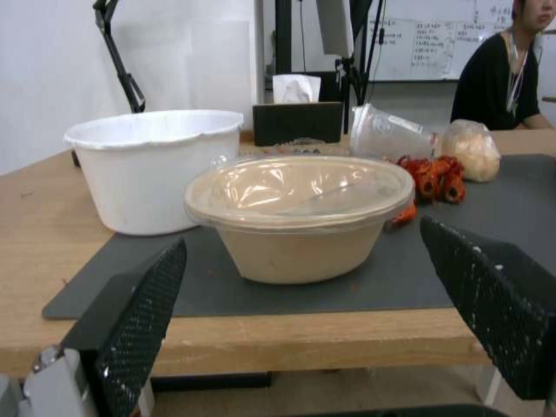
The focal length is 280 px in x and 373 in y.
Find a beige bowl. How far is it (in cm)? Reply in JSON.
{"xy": [296, 219], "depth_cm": 19.3}
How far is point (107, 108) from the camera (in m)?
0.780
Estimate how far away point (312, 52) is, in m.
2.555
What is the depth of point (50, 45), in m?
0.735
